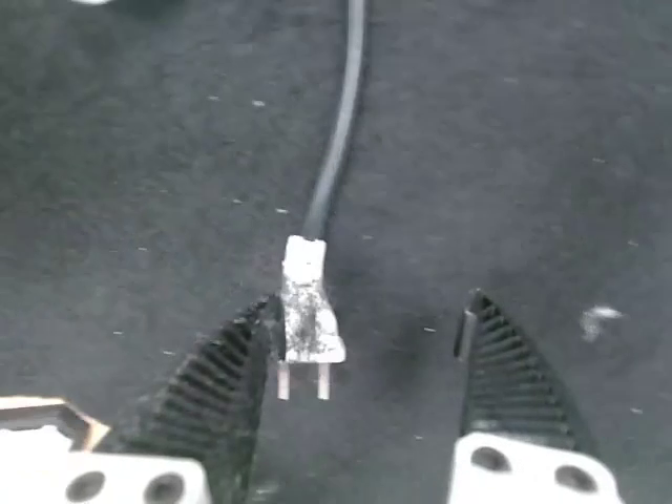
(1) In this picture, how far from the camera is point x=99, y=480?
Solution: Roughly 0.073 m
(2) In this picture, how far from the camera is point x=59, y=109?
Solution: Roughly 0.125 m
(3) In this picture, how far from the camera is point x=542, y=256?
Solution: Roughly 0.151 m
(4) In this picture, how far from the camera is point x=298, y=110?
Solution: Roughly 0.129 m
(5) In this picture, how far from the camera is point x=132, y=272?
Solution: Roughly 0.144 m
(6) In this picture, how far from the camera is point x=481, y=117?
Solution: Roughly 0.133 m
